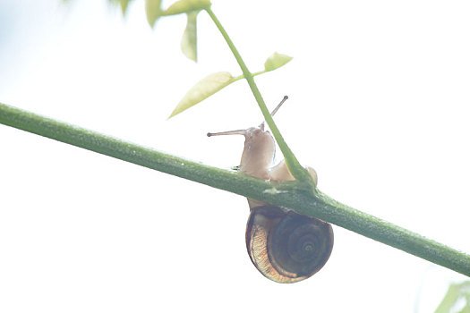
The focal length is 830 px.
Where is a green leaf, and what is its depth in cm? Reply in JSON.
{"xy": [203, 90], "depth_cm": 17.3}
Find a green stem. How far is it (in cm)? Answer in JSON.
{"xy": [262, 106], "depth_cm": 17.0}
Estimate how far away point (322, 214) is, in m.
0.173
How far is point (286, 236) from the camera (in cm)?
21.4
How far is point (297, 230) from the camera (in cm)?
21.3
